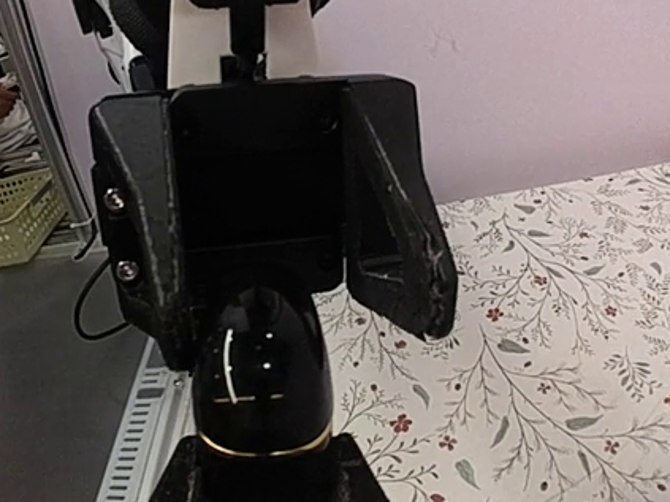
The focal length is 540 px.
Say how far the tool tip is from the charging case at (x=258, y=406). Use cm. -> 2.8 cm
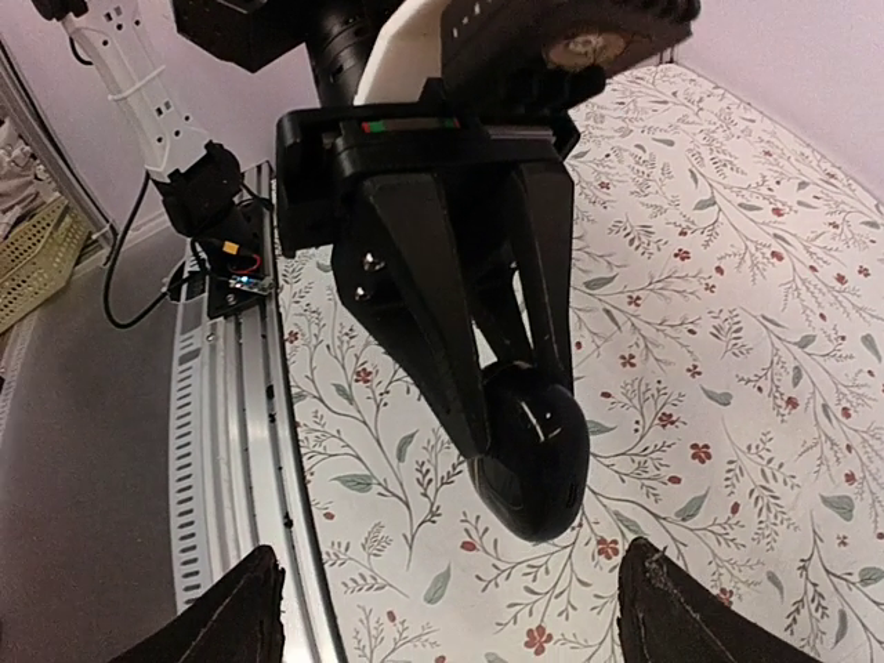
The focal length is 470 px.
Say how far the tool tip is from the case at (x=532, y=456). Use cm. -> 3.6 cm
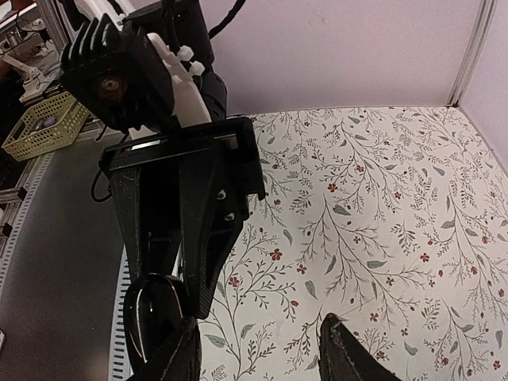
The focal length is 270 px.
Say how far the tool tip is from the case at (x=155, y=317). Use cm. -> 4.0 cm
